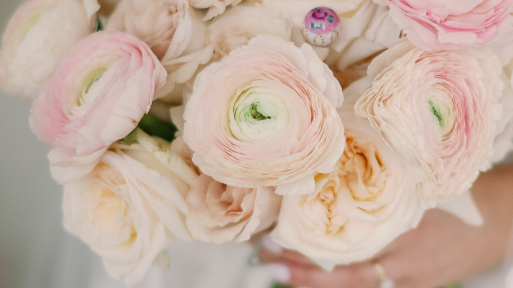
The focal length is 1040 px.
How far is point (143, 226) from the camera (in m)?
0.456
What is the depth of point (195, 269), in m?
0.647
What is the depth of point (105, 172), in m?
0.463
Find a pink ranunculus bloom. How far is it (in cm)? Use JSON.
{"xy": [266, 117], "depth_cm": 44.0}
